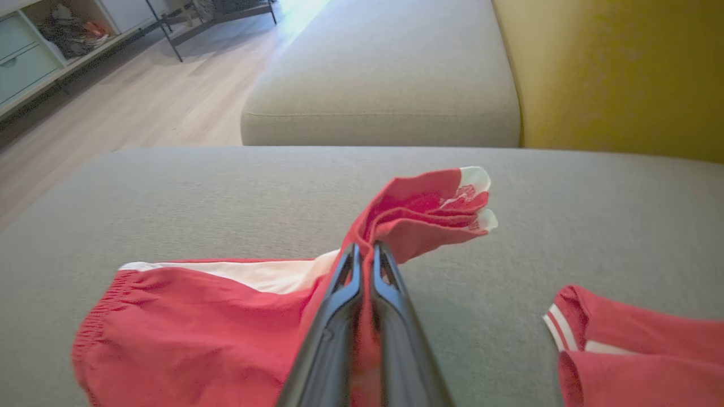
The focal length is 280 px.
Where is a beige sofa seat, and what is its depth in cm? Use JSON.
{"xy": [385, 74], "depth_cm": 53.4}
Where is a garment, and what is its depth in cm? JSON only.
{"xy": [198, 321], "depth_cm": 20.0}
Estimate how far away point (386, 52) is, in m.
0.592
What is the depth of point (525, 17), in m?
0.539
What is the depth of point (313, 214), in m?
0.303
